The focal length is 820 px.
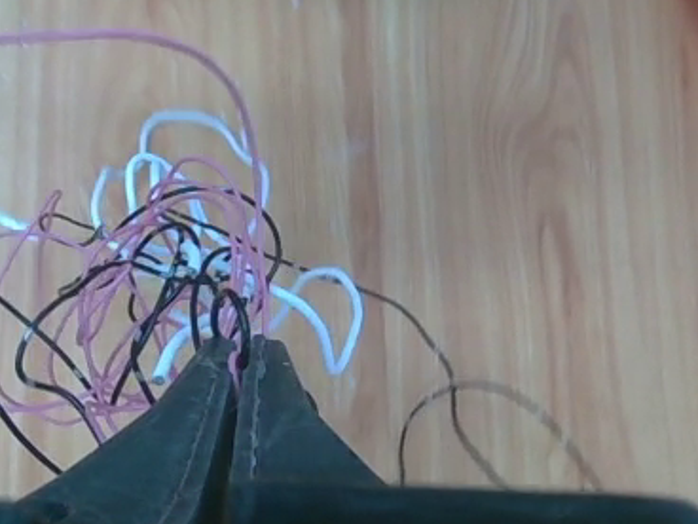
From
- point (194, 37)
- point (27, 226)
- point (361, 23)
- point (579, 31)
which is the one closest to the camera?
point (27, 226)

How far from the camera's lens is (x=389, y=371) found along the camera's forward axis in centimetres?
36.1

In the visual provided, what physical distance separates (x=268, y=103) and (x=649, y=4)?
21.2 cm

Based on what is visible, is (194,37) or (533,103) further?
(533,103)

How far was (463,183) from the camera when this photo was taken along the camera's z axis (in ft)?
1.264

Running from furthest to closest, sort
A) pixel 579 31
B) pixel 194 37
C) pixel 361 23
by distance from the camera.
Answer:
pixel 579 31 → pixel 361 23 → pixel 194 37

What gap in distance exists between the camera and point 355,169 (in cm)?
36.9

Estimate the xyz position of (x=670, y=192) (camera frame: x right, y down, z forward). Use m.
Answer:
(0.158, -0.034, 0.422)

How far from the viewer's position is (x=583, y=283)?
0.399m

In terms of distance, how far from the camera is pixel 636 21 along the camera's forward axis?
1.409 feet

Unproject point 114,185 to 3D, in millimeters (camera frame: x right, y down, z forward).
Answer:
(-98, -32, 332)

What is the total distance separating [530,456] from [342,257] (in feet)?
0.409

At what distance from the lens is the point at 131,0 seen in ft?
1.134

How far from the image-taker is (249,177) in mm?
352

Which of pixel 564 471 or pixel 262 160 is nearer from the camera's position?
pixel 262 160

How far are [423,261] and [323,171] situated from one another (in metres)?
0.061

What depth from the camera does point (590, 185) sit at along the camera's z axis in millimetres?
407

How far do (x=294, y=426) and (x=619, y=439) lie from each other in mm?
327

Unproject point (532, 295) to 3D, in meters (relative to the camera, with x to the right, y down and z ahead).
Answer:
(0.084, 0.015, 0.389)

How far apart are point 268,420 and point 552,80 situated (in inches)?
13.48

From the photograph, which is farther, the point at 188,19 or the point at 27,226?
the point at 188,19

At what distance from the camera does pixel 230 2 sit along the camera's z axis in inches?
14.19

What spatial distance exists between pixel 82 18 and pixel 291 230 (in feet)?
0.418
